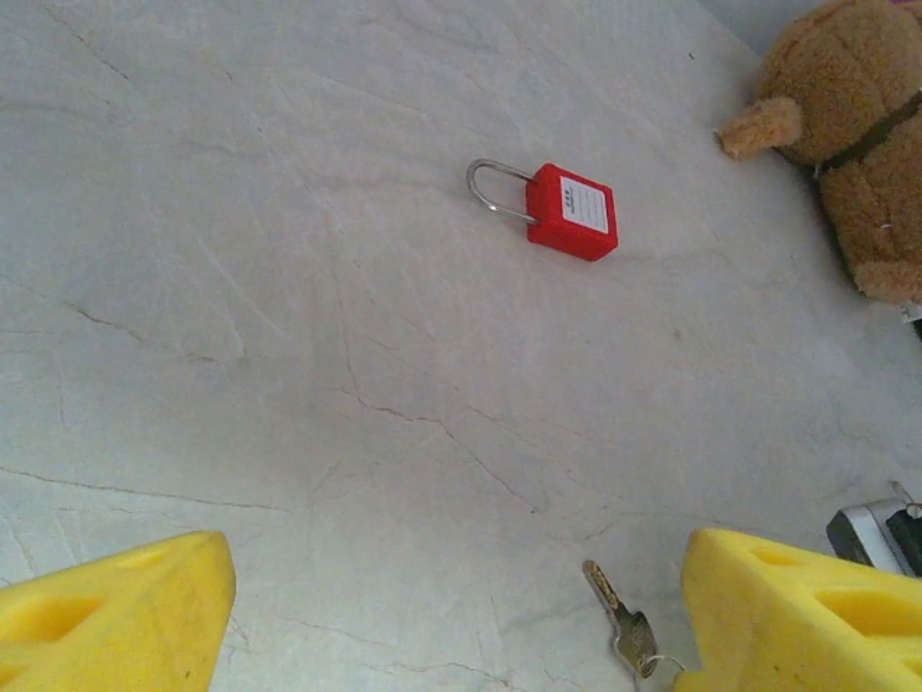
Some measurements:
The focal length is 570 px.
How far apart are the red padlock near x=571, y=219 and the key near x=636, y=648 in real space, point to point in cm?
20.1
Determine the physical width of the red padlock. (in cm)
4.1
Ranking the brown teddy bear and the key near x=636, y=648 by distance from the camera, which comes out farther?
brown teddy bear
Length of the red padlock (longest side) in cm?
8.3
